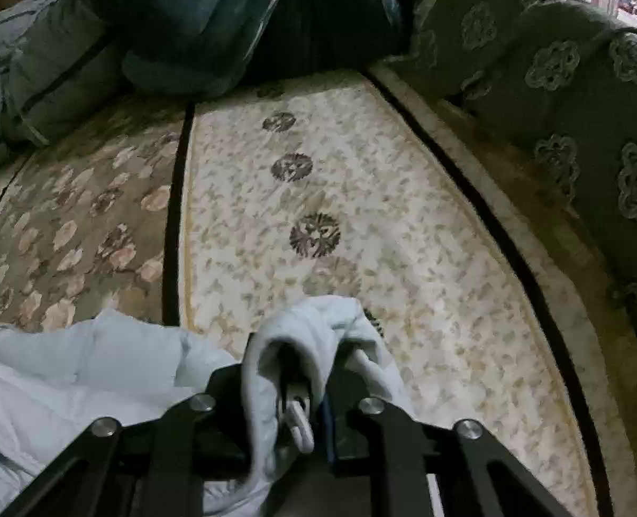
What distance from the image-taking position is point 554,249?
0.796 feet

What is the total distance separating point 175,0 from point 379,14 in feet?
1.035

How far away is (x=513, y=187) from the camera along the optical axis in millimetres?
289

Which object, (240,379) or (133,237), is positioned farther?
(133,237)

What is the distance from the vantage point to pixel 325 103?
0.430 m

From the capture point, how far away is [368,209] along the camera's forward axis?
0.995 ft

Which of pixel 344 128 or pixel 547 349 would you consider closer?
pixel 547 349

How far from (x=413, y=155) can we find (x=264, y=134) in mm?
190

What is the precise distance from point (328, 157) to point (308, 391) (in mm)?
312

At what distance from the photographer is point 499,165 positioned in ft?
1.016

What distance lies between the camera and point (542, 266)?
0.239m

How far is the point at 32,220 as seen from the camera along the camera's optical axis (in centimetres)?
33.9

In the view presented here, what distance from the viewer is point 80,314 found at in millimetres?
242

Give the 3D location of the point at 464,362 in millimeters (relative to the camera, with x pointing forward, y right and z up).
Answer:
(214, 108, -75)

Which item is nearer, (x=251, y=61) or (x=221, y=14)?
(x=221, y=14)

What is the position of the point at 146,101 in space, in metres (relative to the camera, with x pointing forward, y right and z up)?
(0.501, -0.317, 0.301)

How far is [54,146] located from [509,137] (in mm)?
783
